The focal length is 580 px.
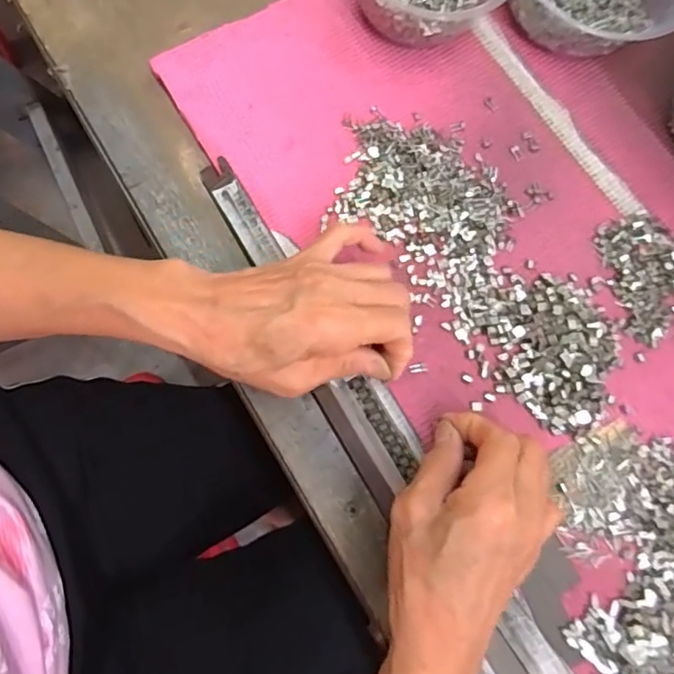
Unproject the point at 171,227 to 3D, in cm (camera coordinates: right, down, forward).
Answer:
(-11.4, -7.5, 37.4)

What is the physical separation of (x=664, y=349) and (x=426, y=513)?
21.0 cm

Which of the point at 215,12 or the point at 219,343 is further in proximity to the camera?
the point at 215,12

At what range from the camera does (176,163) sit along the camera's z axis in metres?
0.38

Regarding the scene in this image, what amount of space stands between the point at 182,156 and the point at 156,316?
142 millimetres

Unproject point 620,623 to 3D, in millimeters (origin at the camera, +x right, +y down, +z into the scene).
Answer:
(159, 161, 374)

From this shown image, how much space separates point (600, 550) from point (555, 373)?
0.347ft

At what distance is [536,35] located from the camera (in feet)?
1.36

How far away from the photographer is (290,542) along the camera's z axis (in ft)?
1.77

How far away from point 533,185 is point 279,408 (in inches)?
9.13

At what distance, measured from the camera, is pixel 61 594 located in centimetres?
41.2

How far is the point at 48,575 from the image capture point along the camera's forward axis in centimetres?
40.5

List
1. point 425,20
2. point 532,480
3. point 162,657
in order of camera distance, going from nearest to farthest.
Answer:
point 532,480 → point 425,20 → point 162,657

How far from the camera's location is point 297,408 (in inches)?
14.81

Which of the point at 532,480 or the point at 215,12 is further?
the point at 215,12

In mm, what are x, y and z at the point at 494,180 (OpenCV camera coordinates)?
(106, -110, 403)

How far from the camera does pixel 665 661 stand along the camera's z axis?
0.37 m

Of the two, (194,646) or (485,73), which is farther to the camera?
(194,646)

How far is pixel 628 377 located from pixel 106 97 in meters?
0.40

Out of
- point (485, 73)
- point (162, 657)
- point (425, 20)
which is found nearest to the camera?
point (425, 20)

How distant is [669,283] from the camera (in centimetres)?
41.1

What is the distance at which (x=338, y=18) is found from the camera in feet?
1.32

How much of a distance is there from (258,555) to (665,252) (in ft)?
1.34
